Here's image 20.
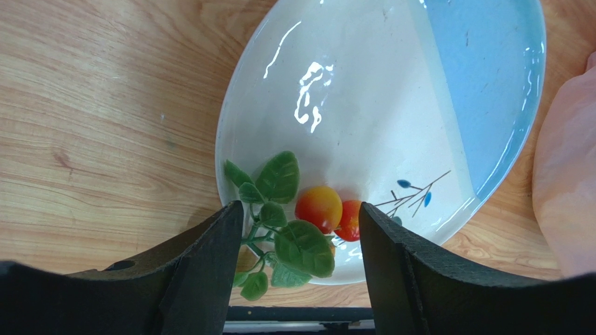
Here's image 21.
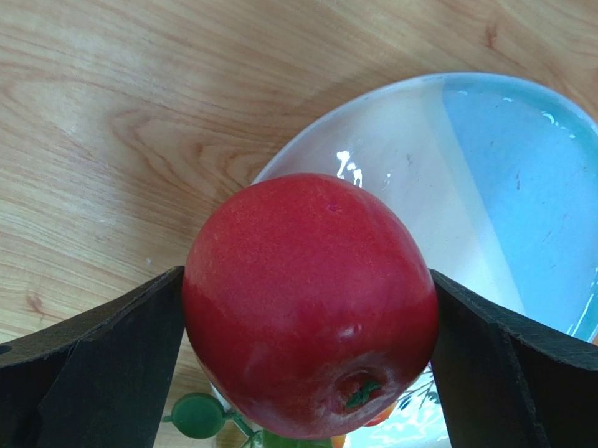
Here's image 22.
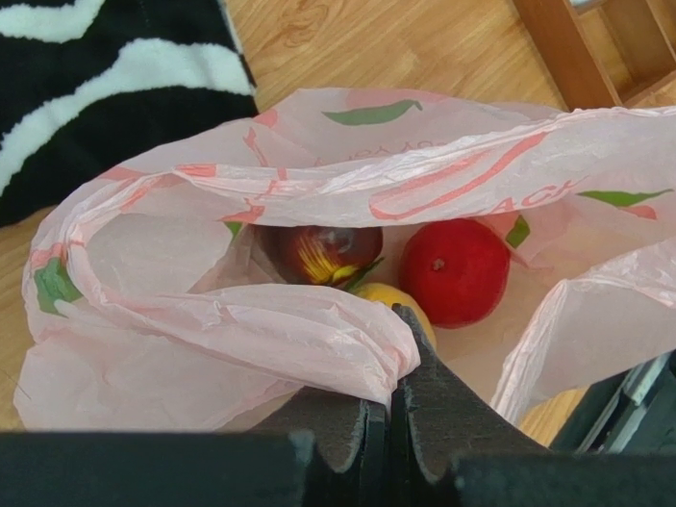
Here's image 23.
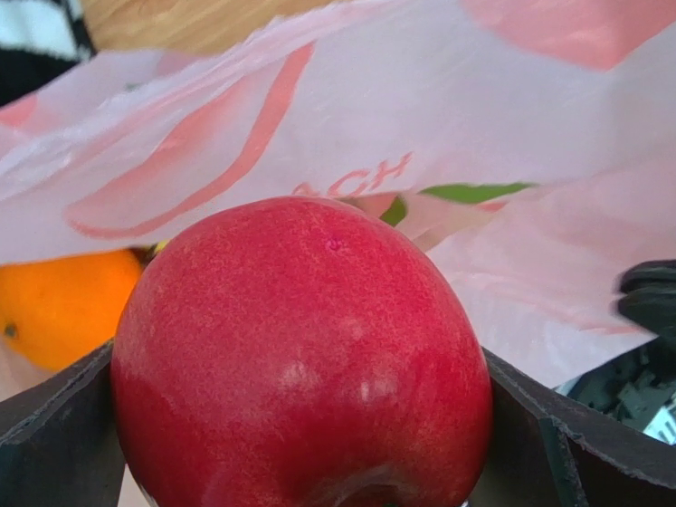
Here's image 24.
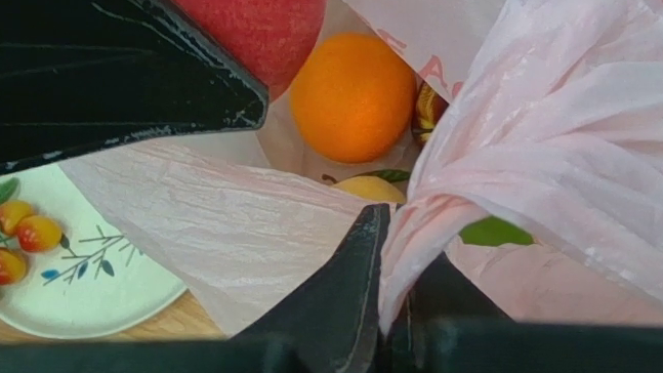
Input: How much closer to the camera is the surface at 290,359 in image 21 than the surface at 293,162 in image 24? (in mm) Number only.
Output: 306
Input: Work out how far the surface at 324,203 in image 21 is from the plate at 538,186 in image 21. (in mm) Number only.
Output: 123
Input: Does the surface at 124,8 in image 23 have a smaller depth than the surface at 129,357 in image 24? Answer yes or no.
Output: No
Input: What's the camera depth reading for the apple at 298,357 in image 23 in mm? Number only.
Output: 94
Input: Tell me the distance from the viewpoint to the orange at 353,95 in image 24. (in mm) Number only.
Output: 362
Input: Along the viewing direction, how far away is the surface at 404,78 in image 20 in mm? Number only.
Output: 163
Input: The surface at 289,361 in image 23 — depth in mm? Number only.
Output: 94
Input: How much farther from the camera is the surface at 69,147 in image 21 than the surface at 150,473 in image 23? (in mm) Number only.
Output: 41
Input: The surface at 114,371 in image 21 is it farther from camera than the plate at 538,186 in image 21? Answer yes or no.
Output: No
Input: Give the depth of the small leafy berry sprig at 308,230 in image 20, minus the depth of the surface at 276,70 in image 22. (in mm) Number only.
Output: -282
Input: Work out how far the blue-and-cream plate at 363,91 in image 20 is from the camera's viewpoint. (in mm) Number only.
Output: 157
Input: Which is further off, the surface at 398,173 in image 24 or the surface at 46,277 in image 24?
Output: surface at 46,277 in image 24
